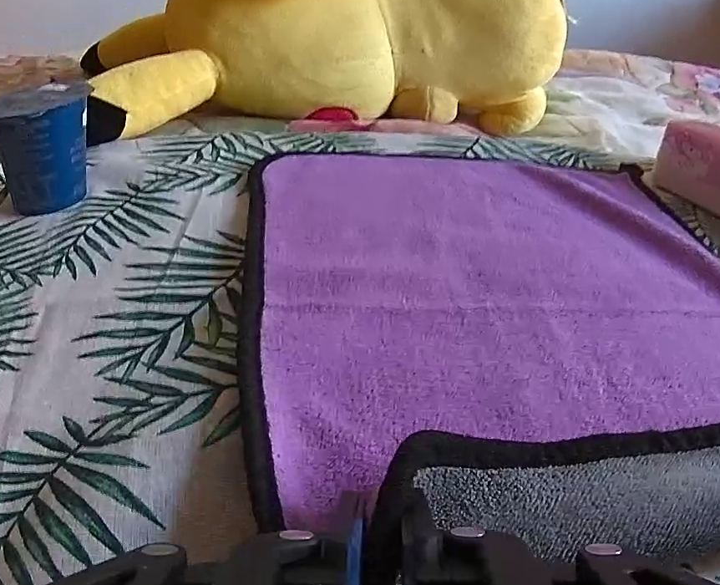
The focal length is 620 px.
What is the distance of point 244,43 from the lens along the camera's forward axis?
0.473 m

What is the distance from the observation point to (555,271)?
0.299m

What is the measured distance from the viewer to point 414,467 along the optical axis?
5.80 inches

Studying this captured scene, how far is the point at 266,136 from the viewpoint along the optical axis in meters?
0.433

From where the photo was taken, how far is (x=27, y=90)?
0.324m

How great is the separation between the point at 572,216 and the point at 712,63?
1670 mm

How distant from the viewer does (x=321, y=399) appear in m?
0.209

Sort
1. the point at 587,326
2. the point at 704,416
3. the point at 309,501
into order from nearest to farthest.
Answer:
the point at 309,501 < the point at 704,416 < the point at 587,326

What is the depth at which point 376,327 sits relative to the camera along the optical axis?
247 mm

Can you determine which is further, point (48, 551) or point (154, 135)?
point (154, 135)

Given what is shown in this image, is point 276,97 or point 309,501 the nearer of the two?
point 309,501

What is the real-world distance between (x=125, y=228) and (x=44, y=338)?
0.315 feet

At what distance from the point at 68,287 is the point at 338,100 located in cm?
31.8

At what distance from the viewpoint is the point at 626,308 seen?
0.908ft

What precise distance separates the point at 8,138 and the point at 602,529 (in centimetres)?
33.3

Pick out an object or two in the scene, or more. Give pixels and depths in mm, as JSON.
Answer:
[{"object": "yellow plush toy", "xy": [356, 8], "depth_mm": 497}]

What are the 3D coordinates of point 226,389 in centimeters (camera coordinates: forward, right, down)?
(21.3, -4.7, 3.3)

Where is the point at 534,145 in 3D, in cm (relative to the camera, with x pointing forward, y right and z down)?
(47.5, 13.8, -11.9)
